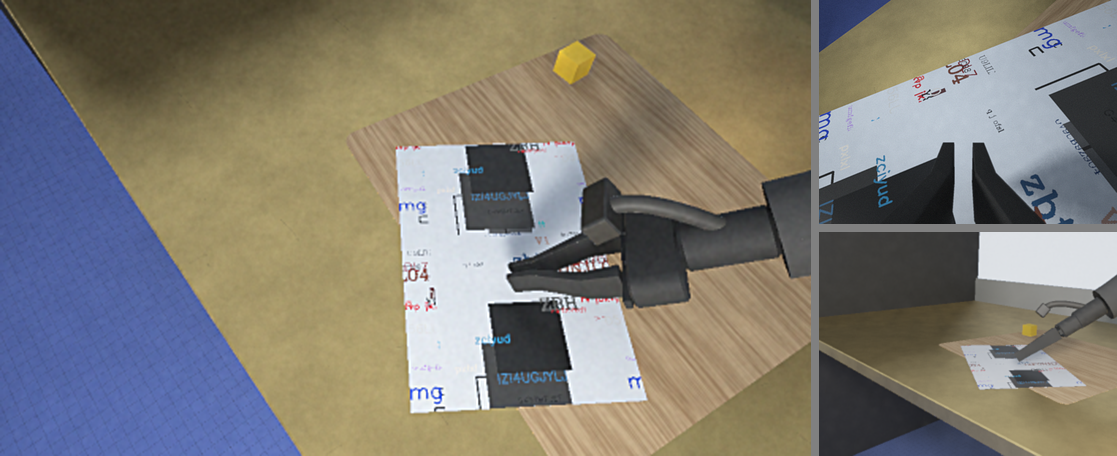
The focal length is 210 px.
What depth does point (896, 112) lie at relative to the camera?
0.524 ft

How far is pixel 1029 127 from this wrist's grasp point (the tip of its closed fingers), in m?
0.052

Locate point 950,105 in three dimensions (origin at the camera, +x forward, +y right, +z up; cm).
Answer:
(15.3, -1.3, 0.5)

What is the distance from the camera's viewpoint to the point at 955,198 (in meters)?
0.113

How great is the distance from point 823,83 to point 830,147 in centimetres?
8.5

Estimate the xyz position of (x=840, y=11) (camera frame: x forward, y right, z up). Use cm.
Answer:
(194.5, -119.6, 94.0)

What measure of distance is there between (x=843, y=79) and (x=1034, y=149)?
0.612ft

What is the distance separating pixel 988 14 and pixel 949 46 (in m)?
0.059

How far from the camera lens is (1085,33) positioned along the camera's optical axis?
6.61 inches

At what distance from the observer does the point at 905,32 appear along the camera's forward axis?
22.9 centimetres

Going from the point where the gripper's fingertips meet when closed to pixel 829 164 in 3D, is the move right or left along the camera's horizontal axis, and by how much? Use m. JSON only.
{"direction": "left", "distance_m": 0.093}

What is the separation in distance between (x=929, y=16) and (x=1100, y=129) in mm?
209

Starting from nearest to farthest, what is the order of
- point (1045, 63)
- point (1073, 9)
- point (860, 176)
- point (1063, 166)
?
point (1063, 166) → point (860, 176) → point (1045, 63) → point (1073, 9)

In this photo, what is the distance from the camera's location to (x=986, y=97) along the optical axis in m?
0.150

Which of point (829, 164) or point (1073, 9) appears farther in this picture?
point (1073, 9)

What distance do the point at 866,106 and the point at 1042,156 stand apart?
0.460 feet

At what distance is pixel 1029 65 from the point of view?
16.0 centimetres

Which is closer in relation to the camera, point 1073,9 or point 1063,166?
point 1063,166

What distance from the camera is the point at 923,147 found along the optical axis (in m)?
0.136

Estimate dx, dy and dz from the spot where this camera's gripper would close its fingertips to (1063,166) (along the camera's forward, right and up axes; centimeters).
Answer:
(1.2, 5.3, -0.4)

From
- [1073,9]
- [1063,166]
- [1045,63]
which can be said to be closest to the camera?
[1063,166]

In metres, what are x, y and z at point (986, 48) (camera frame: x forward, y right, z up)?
(0.184, 0.017, 0.056)

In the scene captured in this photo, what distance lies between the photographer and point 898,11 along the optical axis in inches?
10.33

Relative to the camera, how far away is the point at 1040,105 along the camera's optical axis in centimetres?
13.6

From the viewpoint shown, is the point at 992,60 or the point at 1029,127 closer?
the point at 1029,127

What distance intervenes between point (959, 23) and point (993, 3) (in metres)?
0.046
